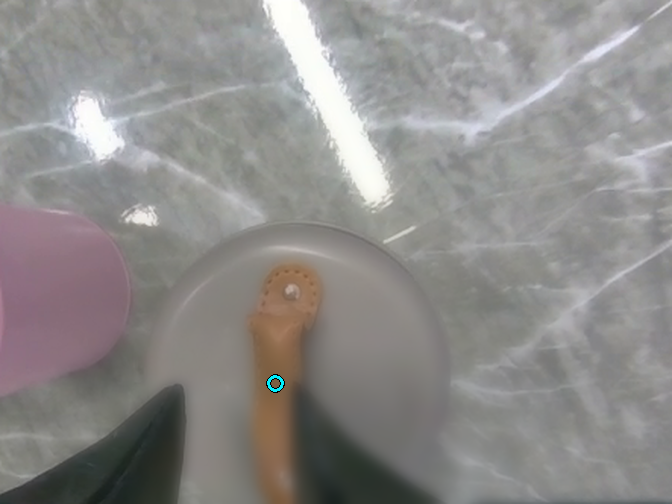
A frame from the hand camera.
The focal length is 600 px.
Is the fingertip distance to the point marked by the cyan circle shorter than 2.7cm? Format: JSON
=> {"value": false}
